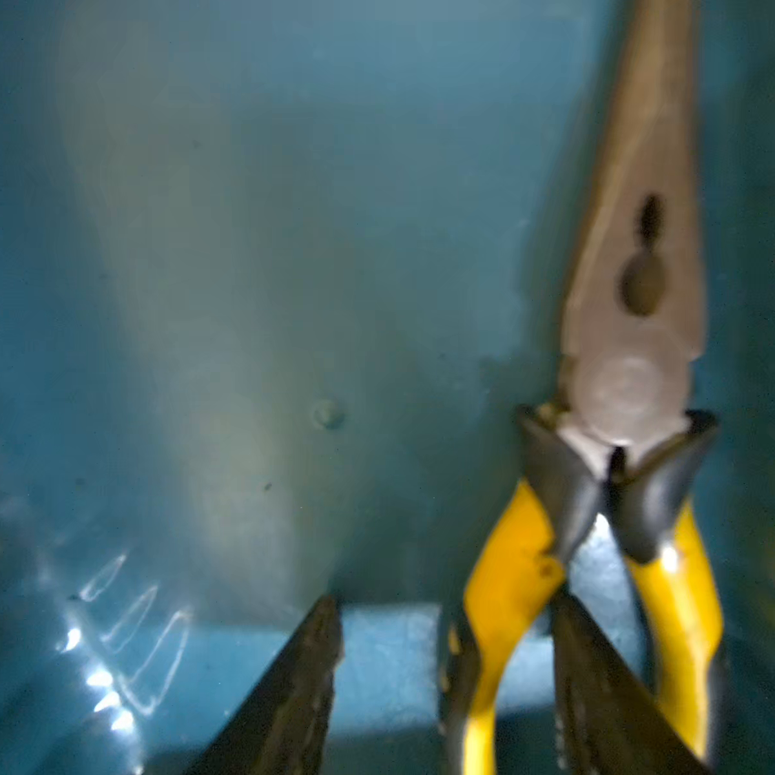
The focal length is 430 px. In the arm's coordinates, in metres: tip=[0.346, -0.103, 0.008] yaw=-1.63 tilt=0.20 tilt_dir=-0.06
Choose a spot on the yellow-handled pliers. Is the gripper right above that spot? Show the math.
Yellow-handled pliers: at (615, 442)
Going straight down, the gripper lands at: (441, 619)
Offset right in the image ~ 0.031 m
Offset up in the image ~ 0.043 m
Image right, in the arm's axes = (cos(yaw), sin(yaw)) = (cos(-1.63), sin(-1.63)) = (-0.059, -0.998)
Image up, in the arm's axes = (-sin(yaw), cos(yaw)) = (0.998, -0.059)
Move = offset right * image right + offset up * image up = 0.031 * (-0.059, -0.998) + 0.043 * (0.998, -0.059) = (0.041, -0.033) m
Goal = tip + move = (0.346, -0.103) + (0.041, -0.033) = (0.387, -0.136) m
Length of the move = sqrt(0.041**2 + (-0.033)**2) = 0.053 m
Lined up (within 0.02 m)? 0.053 >= 0.02, so no
